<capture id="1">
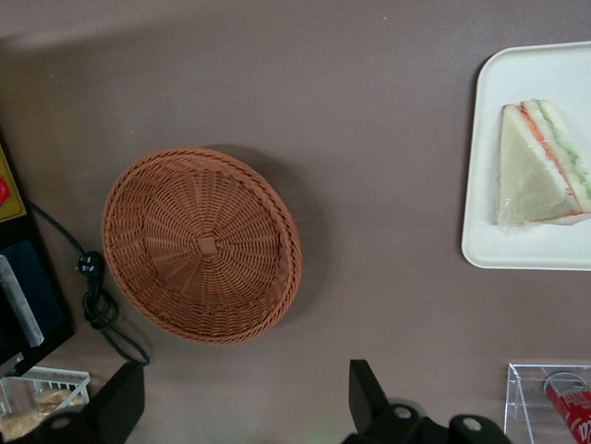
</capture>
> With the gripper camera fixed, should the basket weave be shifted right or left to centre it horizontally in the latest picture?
Right
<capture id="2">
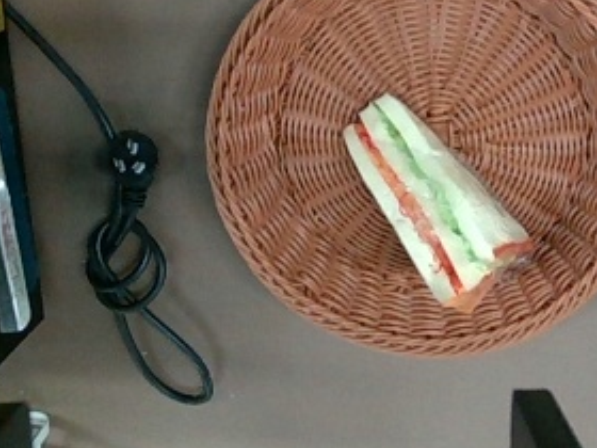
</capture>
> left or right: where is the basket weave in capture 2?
Right
